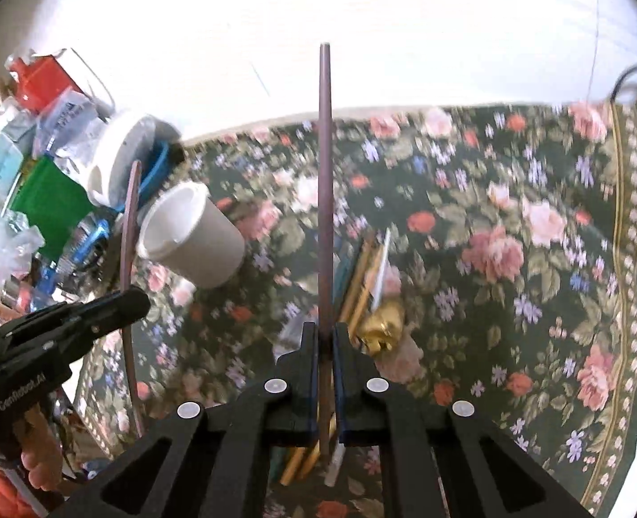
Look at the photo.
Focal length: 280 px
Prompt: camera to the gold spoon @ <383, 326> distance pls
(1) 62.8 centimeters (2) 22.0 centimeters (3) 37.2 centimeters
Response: 2

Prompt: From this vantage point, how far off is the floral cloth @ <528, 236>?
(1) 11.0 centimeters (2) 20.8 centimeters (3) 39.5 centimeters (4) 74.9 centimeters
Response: 2

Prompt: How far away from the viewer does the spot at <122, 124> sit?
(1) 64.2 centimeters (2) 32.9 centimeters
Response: 2

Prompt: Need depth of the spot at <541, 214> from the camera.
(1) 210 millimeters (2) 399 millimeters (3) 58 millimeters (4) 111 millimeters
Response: 1

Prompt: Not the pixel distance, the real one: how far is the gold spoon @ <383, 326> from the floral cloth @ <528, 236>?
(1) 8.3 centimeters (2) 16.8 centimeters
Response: 2

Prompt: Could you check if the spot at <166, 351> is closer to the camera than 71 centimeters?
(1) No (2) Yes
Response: 2

